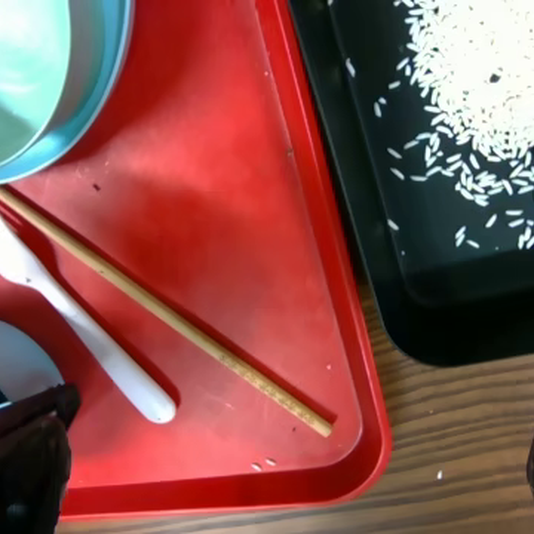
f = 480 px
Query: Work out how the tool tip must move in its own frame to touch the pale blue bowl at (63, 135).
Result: 4.0 in left, 1.4 in up, 5.4 in forward
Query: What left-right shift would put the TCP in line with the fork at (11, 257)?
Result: 5.9 in left
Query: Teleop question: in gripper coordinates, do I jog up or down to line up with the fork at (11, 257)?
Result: down
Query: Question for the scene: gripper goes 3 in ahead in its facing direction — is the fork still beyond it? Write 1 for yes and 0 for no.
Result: 1
